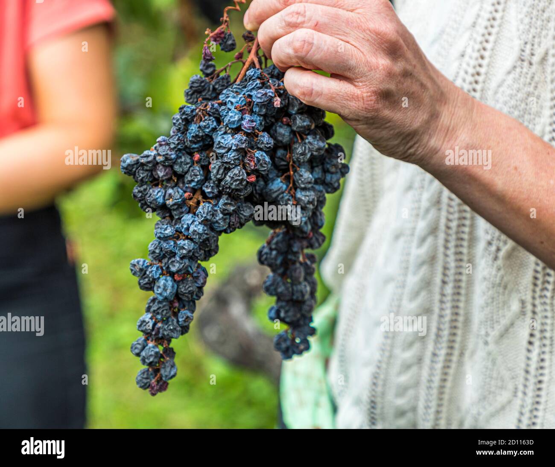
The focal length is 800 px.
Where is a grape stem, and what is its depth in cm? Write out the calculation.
Pixel: (249, 61)
Opposite edges: (238, 82), (257, 38)
Size in the image = sqrt((257 - 238)^2 + (82 - 38)^2) = 48 px
Actual size: about 3.4 cm
Depth = focal length * actual size / size in the image = 800 * 3.4 / 48 = 56.7 cm
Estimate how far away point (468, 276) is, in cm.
73.0
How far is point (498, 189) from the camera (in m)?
0.580
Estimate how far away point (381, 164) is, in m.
0.809
